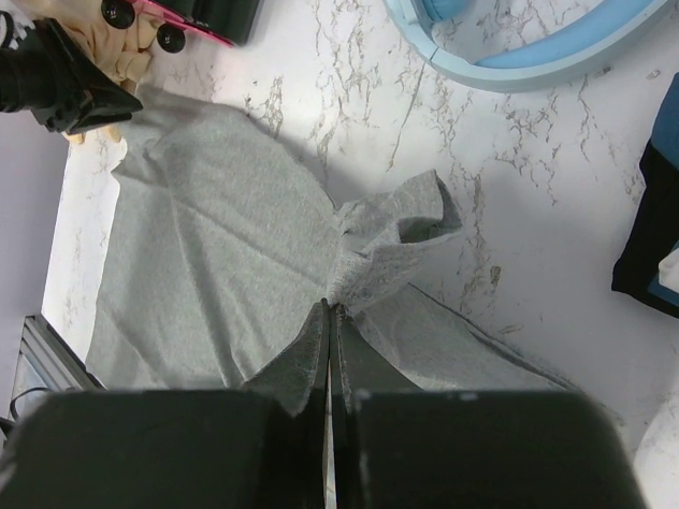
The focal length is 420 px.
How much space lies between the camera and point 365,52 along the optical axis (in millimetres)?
362

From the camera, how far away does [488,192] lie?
0.303 metres

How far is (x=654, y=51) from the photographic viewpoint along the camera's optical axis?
24.9 centimetres

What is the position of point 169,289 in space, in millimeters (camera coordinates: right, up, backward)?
(-212, -44, -520)

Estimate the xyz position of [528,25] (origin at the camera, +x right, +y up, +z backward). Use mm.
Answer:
(130, 158, -288)

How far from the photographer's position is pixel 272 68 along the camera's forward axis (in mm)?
423

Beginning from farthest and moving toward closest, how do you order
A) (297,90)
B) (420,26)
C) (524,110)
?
(297,90)
(524,110)
(420,26)

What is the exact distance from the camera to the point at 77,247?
664mm

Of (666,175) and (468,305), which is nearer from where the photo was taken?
(666,175)

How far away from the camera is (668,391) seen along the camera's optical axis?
0.803ft

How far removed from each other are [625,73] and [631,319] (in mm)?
151

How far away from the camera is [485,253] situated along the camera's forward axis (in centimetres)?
30.5

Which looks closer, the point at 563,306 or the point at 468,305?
the point at 563,306

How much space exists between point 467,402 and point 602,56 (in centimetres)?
27.5

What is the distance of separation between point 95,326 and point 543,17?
0.674 metres

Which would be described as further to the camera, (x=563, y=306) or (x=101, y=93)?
(x=101, y=93)

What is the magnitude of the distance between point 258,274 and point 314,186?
0.110m

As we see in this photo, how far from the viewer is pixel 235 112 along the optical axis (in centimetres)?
45.3

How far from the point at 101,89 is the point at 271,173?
0.224 metres

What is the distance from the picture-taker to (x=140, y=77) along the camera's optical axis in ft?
1.787

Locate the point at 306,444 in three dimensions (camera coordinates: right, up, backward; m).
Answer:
(-0.004, -0.022, -0.048)

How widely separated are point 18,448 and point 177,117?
21.36 inches

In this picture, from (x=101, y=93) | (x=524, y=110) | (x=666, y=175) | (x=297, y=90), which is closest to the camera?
(x=666, y=175)
